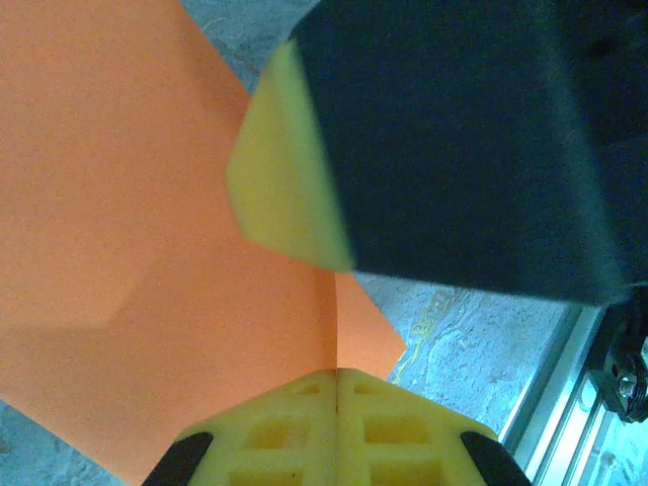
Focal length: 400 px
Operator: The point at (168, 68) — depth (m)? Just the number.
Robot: 0.119
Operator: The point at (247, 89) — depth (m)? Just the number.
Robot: 0.134
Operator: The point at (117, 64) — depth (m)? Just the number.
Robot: 0.112
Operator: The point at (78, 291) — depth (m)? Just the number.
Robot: 0.105
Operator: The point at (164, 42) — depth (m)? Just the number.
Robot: 0.119
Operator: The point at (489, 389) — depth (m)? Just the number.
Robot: 0.203
